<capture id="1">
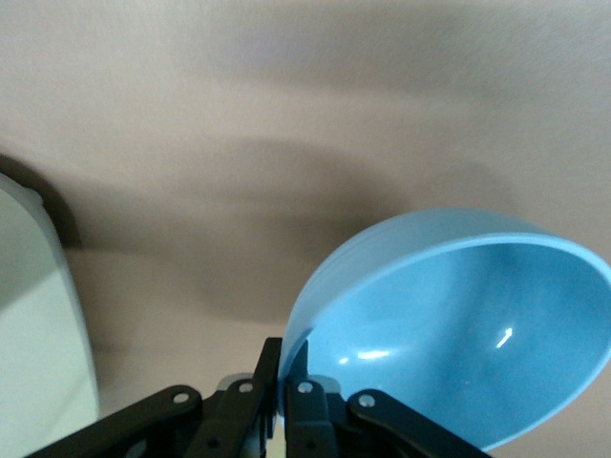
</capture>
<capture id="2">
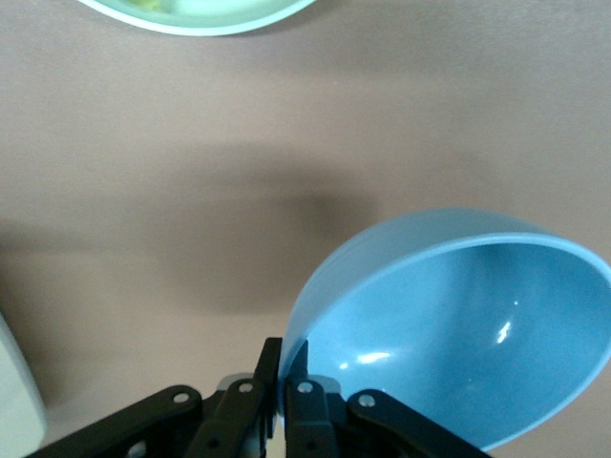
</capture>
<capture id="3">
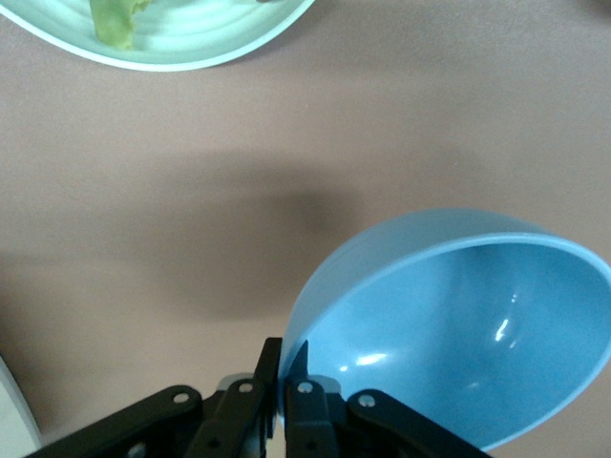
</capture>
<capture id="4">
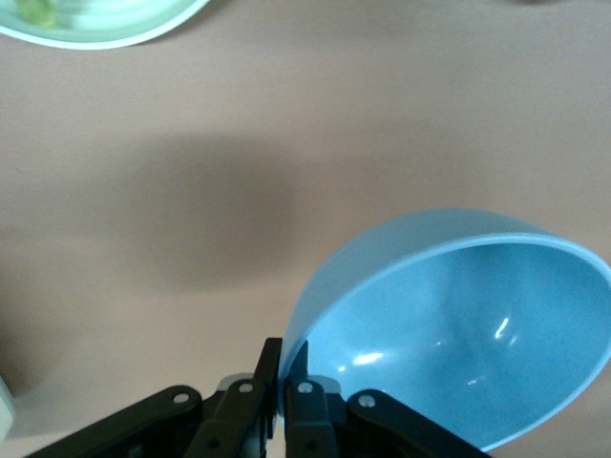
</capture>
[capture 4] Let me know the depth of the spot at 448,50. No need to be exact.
Maybe 0.24 metres.
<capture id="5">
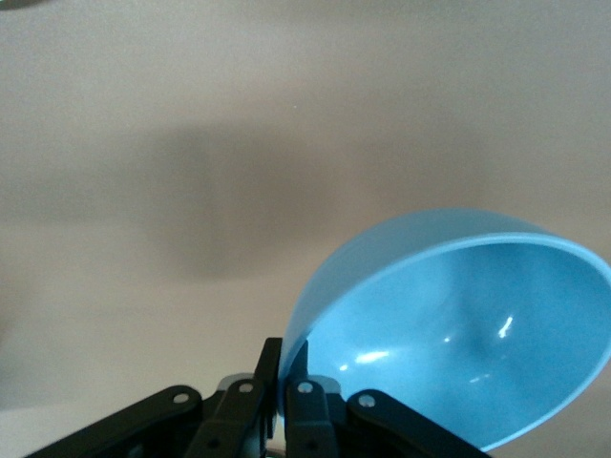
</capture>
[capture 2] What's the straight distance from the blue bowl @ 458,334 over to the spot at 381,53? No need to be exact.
~0.16 metres
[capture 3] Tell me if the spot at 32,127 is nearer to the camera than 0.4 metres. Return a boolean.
true
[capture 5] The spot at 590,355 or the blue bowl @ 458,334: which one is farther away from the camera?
The blue bowl @ 458,334, I'd say.
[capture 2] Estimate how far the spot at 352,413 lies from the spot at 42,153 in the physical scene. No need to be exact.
I get 0.23 metres.
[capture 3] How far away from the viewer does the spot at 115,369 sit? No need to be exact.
I'd say 0.31 metres.
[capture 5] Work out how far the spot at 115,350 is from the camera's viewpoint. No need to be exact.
It's 0.38 metres away.
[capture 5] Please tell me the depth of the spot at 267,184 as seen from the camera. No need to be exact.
0.28 metres.
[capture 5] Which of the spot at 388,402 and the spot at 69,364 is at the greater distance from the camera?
The spot at 69,364, I'd say.
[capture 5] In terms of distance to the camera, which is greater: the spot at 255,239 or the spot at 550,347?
It would be the spot at 255,239.
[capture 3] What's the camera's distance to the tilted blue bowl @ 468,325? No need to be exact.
Roughly 0.19 metres from the viewpoint.
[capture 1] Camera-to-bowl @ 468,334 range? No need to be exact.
Close to 0.19 metres.
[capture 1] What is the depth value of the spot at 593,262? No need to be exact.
I'd say 0.13 metres.
